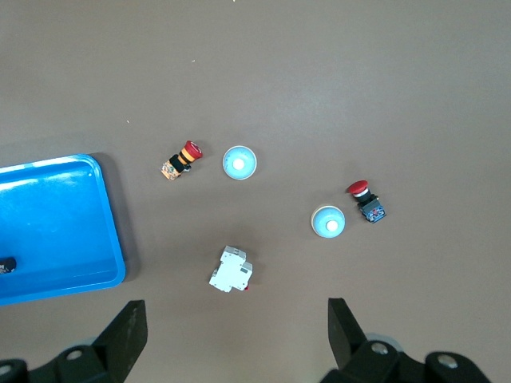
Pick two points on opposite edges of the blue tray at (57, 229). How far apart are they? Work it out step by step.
Real size ≈ 26.0 cm
Opposite edges: (42, 161), (63, 293)
Apparent size = √((63 − 42)² + (293 − 161)²) = 134 px
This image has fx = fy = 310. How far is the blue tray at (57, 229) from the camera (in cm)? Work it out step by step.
Depth = focal length × real size ÷ apparent size = 310 × 26.0 ÷ 134 = 60.1 cm
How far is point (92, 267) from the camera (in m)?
0.62
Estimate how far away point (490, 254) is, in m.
0.61
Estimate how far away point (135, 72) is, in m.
0.57
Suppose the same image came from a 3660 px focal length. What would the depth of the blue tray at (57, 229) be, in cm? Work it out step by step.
Depth = focal length × real size ÷ apparent size = 3660 × 26.0 ÷ 134 = 710.1 cm
